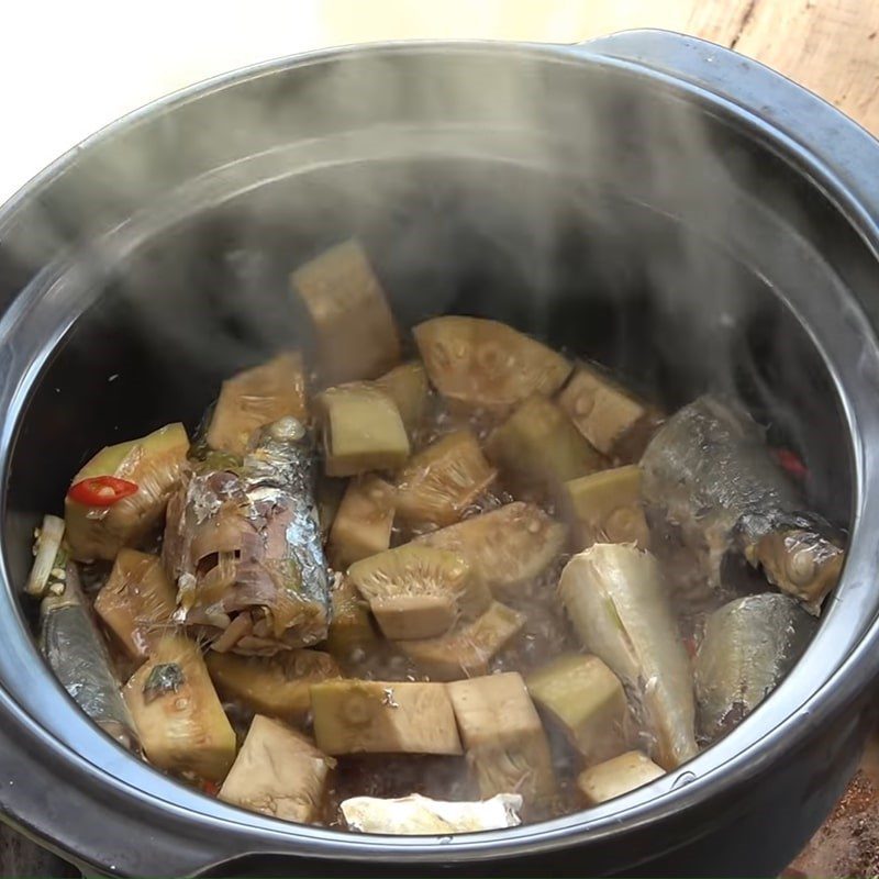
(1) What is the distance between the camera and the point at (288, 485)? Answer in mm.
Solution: Roughly 436 mm
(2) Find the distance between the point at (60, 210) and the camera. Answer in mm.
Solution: Roughly 432 mm
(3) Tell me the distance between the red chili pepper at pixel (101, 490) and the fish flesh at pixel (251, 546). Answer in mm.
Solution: Roughly 53 mm
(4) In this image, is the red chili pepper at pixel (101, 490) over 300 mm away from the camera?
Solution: Yes
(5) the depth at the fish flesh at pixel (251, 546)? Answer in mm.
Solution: Roughly 415 mm
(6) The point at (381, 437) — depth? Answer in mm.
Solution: Roughly 457 mm
